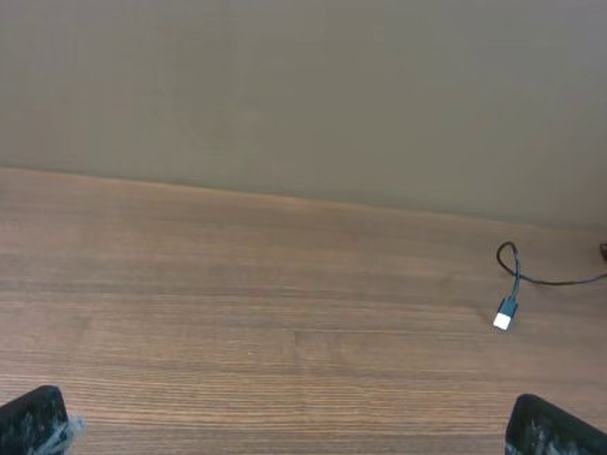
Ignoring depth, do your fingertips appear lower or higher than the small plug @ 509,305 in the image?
lower
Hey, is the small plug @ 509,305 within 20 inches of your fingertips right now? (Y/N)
Y
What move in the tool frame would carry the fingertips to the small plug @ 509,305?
right 8.3 inches, down 6.8 inches and forward 12.2 inches
